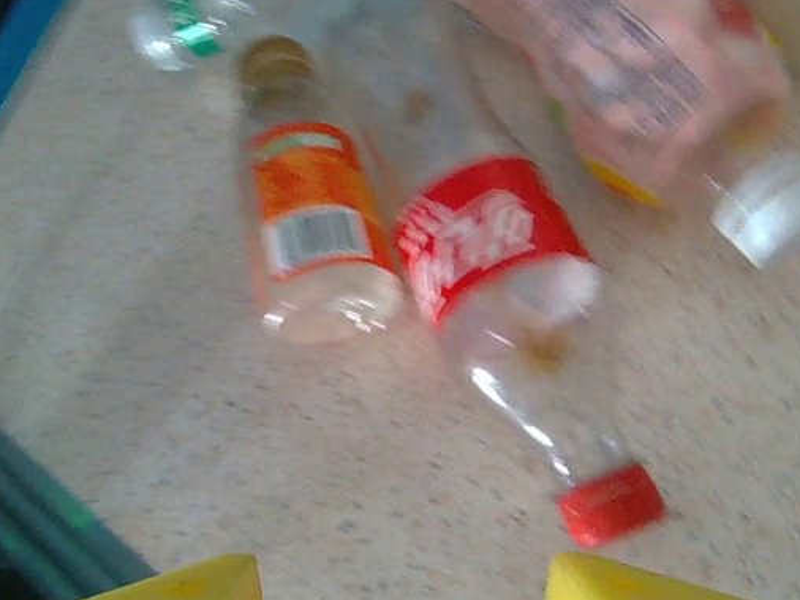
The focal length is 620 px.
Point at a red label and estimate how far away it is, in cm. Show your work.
Pixel: (487, 220)
Edge pixels: (404, 266), (554, 201)
Apparent size = sqrt((554 - 404)^2 + (266 - 201)^2) = 163 px
Physical size: about 5.6 cm
Depth = focal length * physical size / apparent size = 620 * 5.6 / 163 = 21.3 cm
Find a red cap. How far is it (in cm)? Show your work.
Pixel: (620, 501)
Edge pixels: (568, 525), (656, 485)
Apparent size = sqrt((656 - 568)^2 + (525 - 485)^2) = 97 px
Physical size: about 2.9 cm
Depth = focal length * physical size / apparent size = 620 * 2.9 / 97 = 18.5 cm
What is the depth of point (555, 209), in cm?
20.8
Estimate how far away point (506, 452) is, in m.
0.241
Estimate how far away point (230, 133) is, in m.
0.355
